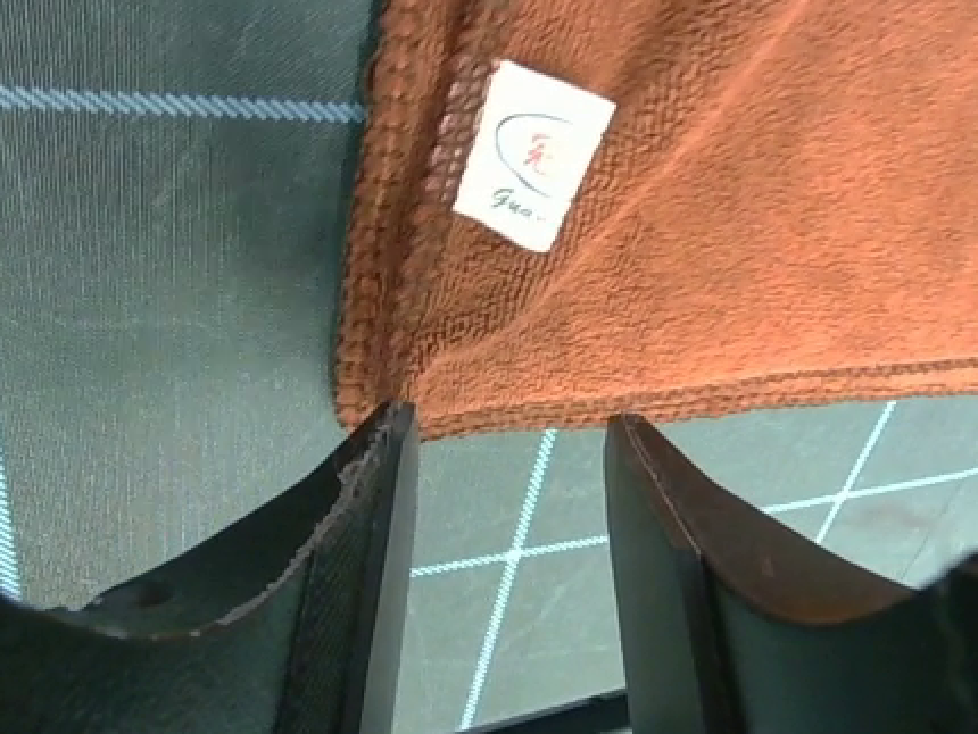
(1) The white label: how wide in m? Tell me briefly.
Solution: The white label: about 0.017 m.
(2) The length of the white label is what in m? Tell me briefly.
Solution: close to 0.025 m
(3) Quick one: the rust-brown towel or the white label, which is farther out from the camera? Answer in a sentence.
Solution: The rust-brown towel sits farther back.
